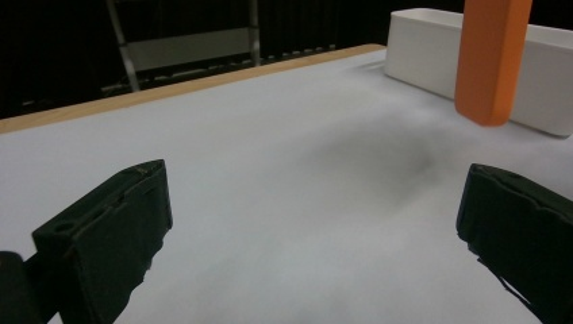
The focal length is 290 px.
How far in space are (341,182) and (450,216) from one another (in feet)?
0.304

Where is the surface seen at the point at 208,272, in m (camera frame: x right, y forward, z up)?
(-0.051, 0.193, -0.072)

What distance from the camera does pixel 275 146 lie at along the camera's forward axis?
0.315m

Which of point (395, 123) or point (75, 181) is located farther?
point (395, 123)

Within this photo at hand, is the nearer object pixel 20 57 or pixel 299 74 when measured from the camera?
pixel 299 74

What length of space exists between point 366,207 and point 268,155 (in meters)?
0.112

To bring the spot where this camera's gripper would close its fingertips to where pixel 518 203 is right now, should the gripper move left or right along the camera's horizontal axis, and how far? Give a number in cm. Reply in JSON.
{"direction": "right", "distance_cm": 4.6}

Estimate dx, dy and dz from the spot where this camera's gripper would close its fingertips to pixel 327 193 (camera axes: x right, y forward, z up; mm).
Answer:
(26, 143, -20)

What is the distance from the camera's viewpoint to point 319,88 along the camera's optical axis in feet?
1.467

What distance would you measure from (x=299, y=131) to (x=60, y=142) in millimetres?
261

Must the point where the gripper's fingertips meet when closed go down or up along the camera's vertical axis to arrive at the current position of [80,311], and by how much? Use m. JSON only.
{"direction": "down", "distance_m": 0.022}

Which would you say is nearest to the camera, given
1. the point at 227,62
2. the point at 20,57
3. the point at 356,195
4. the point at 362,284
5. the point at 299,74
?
the point at 362,284

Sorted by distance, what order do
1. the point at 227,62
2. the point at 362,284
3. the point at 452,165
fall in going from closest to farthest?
1. the point at 362,284
2. the point at 452,165
3. the point at 227,62

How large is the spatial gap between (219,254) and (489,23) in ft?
0.754

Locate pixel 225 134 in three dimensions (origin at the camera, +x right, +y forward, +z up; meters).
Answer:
(-0.070, 0.334, 0.032)

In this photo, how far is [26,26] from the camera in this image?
1350 mm

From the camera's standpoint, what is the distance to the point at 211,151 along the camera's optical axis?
12.02 inches

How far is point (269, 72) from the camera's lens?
560 millimetres

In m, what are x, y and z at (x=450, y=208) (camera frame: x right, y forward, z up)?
(0.137, 0.245, -0.039)

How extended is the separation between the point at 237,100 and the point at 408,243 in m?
0.289

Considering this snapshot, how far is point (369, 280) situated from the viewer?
0.625ft

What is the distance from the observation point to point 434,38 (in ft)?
1.310

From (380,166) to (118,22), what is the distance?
5.151ft

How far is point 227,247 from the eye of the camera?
209mm

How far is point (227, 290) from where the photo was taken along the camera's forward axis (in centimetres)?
18.2

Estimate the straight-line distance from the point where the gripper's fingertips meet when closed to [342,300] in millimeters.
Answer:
104

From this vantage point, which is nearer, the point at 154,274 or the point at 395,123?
the point at 154,274
